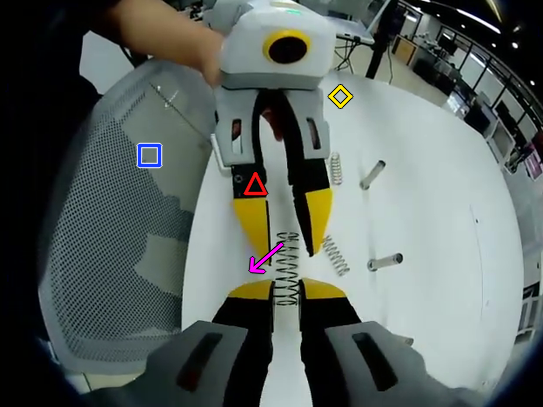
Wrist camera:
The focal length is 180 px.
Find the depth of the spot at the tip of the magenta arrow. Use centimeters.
20.0 cm, roughly.
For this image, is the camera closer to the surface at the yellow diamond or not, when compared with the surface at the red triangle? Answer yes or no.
No.
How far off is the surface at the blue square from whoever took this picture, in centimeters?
That's 19.4 cm.
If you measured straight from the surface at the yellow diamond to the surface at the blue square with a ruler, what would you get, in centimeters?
Somewhere around 40.6 cm.
